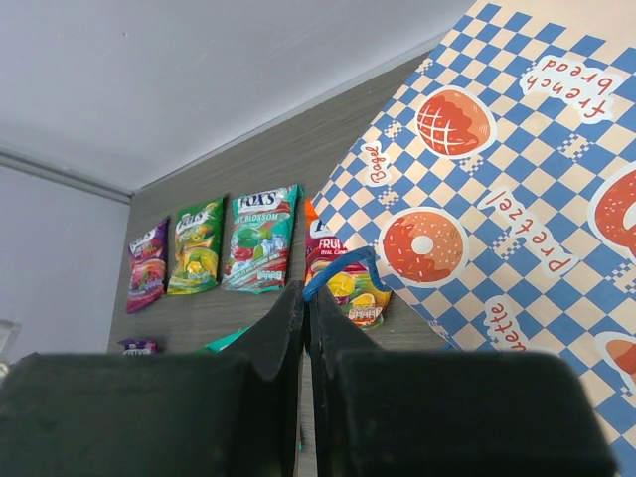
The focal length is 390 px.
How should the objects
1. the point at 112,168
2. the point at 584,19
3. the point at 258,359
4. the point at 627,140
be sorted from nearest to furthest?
the point at 258,359 → the point at 627,140 → the point at 584,19 → the point at 112,168

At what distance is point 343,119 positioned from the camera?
0.535 metres

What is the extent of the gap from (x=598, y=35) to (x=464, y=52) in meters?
0.068

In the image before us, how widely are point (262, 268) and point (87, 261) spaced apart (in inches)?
22.15

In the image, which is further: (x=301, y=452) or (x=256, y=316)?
(x=256, y=316)

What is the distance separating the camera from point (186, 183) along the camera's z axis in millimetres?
779

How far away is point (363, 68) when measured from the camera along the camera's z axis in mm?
530

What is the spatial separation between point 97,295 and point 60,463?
3.212ft

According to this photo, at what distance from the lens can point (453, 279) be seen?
0.201m

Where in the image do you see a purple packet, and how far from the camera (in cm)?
(148, 266), 73.5 cm

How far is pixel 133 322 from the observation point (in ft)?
2.570

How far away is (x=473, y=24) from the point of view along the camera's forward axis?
24.0cm

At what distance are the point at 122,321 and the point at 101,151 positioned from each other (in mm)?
350

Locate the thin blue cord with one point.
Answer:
(343,266)

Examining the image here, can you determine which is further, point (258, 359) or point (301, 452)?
point (301, 452)

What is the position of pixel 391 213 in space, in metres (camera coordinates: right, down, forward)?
(0.046, -0.018, 0.231)

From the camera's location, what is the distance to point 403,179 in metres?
0.234

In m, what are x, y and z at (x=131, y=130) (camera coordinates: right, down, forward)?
(-0.327, -0.204, 0.702)

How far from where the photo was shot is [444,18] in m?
0.454
